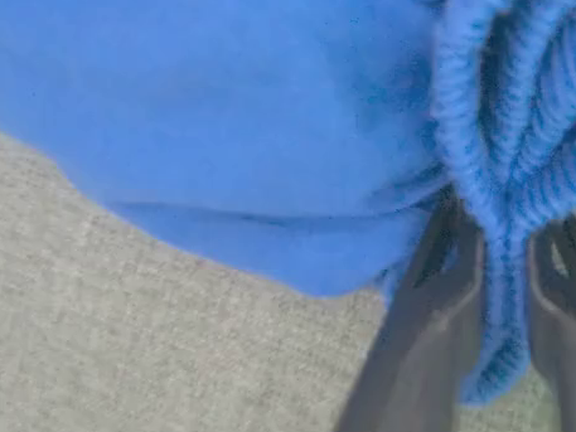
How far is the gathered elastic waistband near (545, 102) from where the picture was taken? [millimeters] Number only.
82
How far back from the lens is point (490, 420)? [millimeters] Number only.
101
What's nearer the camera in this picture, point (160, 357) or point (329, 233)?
point (329, 233)
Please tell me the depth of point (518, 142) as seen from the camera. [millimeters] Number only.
85
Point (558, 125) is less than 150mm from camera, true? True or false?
True.
